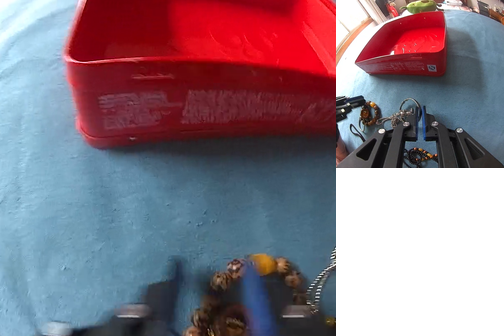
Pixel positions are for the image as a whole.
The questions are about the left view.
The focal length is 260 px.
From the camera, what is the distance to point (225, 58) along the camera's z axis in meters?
0.206

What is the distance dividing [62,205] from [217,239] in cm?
8.9

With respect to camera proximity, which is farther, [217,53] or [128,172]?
[217,53]

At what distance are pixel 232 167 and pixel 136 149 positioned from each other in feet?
0.199

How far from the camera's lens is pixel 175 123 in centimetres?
14.7

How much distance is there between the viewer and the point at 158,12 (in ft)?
0.760

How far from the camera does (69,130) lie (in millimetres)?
156

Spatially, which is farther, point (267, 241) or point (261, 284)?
point (267, 241)

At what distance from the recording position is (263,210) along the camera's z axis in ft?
0.477

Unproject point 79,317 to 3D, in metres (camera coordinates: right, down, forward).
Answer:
(-0.049, 0.072, 0.108)

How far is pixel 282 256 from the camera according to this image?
0.432ft

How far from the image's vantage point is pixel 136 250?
128mm

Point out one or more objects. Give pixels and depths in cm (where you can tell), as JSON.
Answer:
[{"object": "brown bead bracelet", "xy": [213, 315]}, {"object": "blue cloth", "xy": [5, 220], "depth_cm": 12.6}]

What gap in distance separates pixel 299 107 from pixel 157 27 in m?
0.151

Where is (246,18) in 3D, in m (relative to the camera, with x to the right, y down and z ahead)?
(0.081, -0.179, 0.252)

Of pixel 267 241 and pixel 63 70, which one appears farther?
pixel 63 70

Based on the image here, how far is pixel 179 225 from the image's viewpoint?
5.37 inches

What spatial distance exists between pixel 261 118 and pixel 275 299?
0.113 metres
